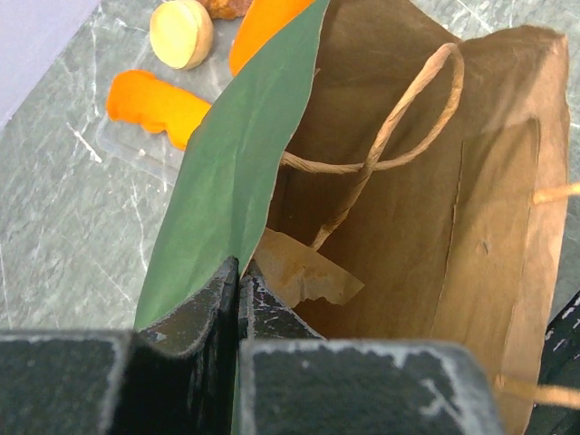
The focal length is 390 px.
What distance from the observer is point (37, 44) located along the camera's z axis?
0.56 m

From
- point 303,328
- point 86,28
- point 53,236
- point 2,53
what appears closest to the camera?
point 303,328

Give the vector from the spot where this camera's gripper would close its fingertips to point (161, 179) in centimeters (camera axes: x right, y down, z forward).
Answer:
(-13.5, -6.3, 31.0)

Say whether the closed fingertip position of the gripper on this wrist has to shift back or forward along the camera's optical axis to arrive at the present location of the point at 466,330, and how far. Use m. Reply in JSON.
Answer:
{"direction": "forward", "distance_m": 0.054}

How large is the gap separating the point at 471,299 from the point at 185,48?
0.40m

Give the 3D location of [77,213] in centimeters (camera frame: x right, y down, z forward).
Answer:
(-27.8, -0.5, 48.7)

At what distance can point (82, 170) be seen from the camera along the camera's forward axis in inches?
19.83

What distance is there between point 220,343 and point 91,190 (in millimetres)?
478

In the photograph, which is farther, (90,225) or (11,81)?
(11,81)

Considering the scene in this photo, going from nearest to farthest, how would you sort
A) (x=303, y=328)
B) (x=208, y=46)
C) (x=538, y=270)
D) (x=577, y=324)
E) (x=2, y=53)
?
1. (x=303, y=328)
2. (x=538, y=270)
3. (x=577, y=324)
4. (x=208, y=46)
5. (x=2, y=53)

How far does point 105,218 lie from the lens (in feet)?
1.54

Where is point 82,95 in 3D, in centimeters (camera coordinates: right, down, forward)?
(-30.3, -17.8, 54.3)

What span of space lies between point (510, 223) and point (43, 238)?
53.0 centimetres

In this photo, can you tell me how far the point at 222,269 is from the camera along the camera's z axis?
126 millimetres

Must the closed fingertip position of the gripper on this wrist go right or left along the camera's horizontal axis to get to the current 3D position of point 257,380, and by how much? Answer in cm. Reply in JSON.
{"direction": "right", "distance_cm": 1.6}

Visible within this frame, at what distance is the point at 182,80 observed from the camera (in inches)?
19.23

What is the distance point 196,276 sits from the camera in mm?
153

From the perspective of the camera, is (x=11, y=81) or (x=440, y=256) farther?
(x=11, y=81)

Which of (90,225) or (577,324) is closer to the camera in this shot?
(577,324)

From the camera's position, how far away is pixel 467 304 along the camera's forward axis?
20.3cm

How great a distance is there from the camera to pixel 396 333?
0.21m

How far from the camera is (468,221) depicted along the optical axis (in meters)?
0.20

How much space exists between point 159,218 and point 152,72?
0.684ft

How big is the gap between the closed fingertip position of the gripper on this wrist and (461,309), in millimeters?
122

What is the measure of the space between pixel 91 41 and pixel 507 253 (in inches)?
24.39

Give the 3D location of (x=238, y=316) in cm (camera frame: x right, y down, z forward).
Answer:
(-1.4, 2.6, 10.2)

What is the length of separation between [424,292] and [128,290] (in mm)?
340
